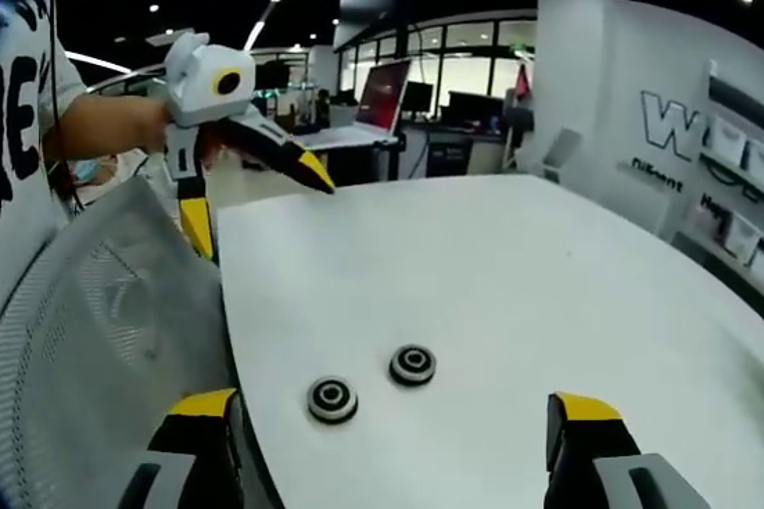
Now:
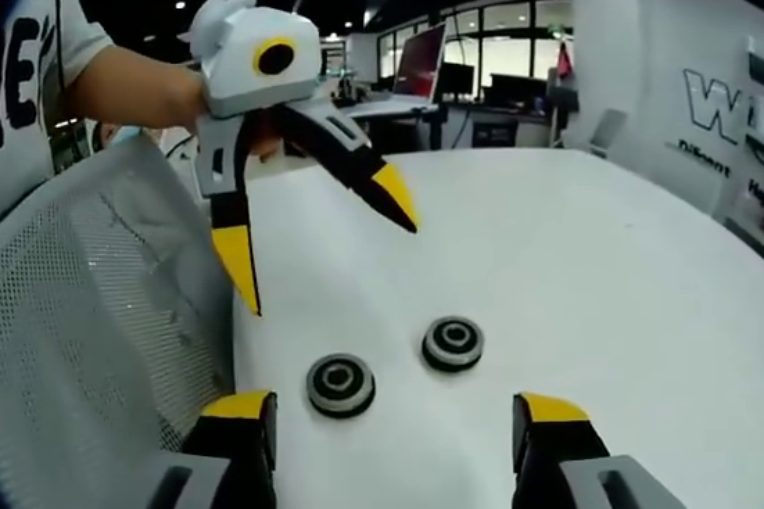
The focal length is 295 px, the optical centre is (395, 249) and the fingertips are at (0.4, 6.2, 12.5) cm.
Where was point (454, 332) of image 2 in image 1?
[413, 356]
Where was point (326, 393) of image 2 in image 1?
[323, 405]
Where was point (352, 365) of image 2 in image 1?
[341, 385]
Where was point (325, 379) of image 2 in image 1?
[321, 394]
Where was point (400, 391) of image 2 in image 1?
[375, 402]
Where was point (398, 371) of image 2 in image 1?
[372, 387]
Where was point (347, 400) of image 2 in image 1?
[338, 410]
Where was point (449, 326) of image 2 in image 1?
[410, 352]
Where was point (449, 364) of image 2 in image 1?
[411, 380]
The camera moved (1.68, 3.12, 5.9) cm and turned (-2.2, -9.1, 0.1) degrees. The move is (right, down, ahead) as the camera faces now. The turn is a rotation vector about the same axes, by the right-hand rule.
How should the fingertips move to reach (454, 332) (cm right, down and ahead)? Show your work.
Match in image 1: (413, 356)
Lens distortion: too large to triangulate
Depth by eye: about 19.9 cm
Right of the camera: about 4.1 cm
Down from the camera: about 5.8 cm
Offset = (right, down, depth) - fingertips = (4.1, 5.8, 19.9) - (0.4, 6.2, 12.5) = (3.7, -0.4, 7.4) cm
Would the fingertips close on that exact spot? no
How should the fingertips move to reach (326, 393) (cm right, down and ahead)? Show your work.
Match in image 1: (323, 405)
Lens distortion: too large to triangulate
Depth by eye: about 15.7 cm
Right of the camera: about -4.1 cm
Down from the camera: about 8.5 cm
Offset = (right, down, depth) - fingertips = (-4.1, 8.5, 15.7) - (0.4, 6.2, 12.5) = (-4.5, 2.3, 3.2) cm
Would the fingertips close on that exact spot? no
